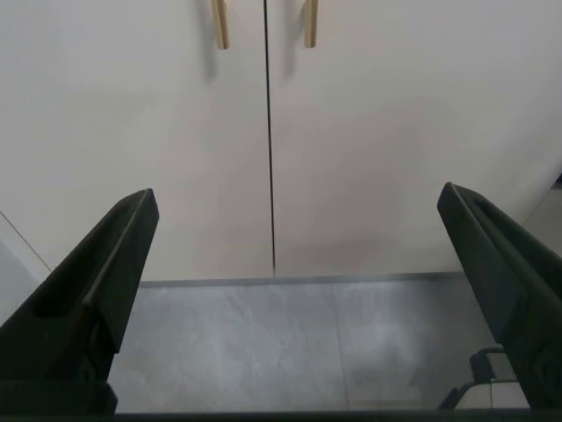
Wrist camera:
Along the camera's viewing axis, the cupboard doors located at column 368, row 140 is 0.459 m out.
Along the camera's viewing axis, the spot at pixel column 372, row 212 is 0.558 m out.
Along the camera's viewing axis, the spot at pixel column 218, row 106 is 0.410 m out.
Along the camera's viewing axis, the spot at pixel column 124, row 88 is 0.387 m out.
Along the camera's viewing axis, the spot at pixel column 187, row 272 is 0.642 m out.
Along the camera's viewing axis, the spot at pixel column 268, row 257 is 0.625 m out.
